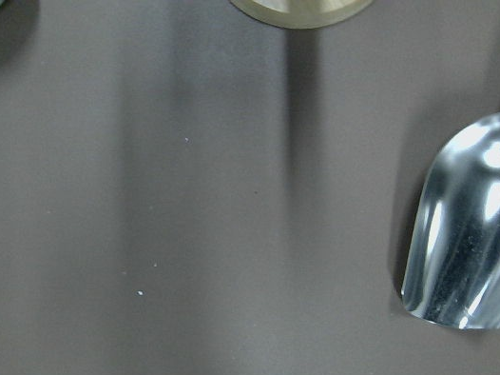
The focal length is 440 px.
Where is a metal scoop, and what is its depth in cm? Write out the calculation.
Location: (458, 276)
Endpoints: (457, 133), (457, 327)
Size in pixels = 327 - 133 = 194 px
True size ≈ 13.1 cm
Distance = focal length × true size / size in pixels = 440 × 13.1 / 194 = 29.7 cm
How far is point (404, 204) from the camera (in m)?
0.317
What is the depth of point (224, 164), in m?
0.324
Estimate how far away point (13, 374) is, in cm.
33.0
